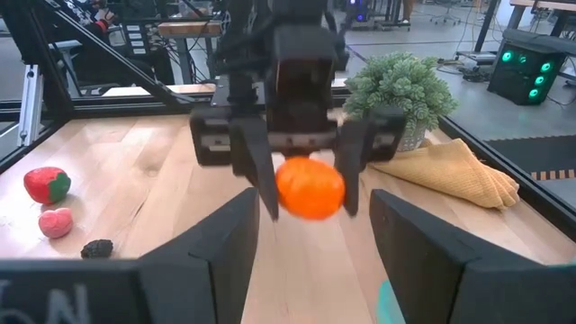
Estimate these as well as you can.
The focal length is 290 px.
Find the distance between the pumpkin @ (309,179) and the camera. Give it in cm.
approx. 20.0 centimetres
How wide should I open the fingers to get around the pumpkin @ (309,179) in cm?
approx. 4.9 centimetres
